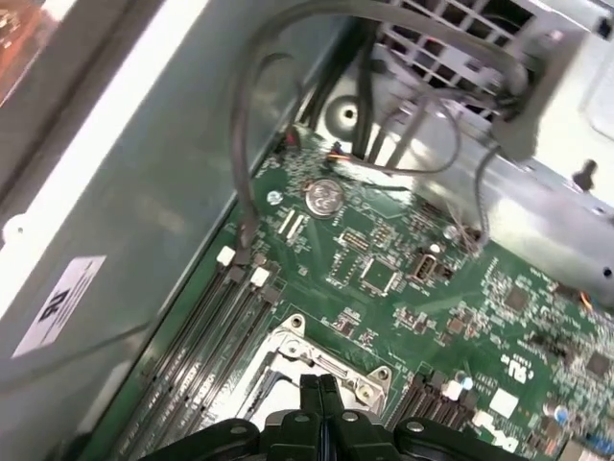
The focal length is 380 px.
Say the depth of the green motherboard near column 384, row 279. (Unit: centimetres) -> 21.2 centimetres
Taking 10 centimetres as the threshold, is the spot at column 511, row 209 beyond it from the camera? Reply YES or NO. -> YES
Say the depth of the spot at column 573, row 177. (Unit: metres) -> 0.134 metres
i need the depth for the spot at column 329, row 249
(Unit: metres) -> 0.212 metres
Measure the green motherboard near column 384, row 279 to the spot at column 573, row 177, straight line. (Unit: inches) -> 4.1 inches
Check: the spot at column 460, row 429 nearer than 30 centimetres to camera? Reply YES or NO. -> YES
